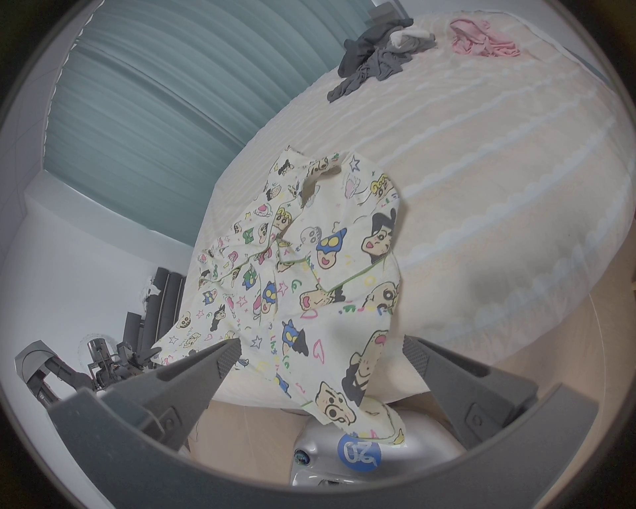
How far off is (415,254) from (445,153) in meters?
0.142

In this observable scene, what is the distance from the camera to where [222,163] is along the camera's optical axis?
1.403m

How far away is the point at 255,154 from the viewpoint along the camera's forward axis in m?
0.746

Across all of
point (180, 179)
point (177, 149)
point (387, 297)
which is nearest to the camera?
point (387, 297)

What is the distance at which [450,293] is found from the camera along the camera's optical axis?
0.401 feet

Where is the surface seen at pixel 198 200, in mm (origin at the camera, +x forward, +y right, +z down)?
(1670, -1368, -617)

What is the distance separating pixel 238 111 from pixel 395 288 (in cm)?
167.7

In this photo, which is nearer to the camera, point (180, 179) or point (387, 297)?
point (387, 297)

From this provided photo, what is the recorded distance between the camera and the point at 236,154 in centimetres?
136.1

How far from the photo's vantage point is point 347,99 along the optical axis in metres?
0.396

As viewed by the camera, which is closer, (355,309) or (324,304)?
(355,309)

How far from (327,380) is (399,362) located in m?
0.068

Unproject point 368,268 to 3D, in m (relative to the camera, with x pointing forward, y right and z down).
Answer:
(0.173, 0.053, 0.015)

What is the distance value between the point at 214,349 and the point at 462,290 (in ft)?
0.589

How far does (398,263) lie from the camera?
0.162 meters

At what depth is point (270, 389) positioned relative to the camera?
0.201 meters

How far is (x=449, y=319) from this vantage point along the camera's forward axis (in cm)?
11.6

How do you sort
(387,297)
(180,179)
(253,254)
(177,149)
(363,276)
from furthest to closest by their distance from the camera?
(180,179) → (177,149) → (253,254) → (363,276) → (387,297)

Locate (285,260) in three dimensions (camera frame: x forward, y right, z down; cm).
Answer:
(24.6, -4.7, 0.9)

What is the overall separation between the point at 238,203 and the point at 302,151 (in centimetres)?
31.0

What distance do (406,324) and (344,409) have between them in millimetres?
95

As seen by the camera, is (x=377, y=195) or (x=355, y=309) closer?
(x=355, y=309)

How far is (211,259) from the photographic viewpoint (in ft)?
1.636
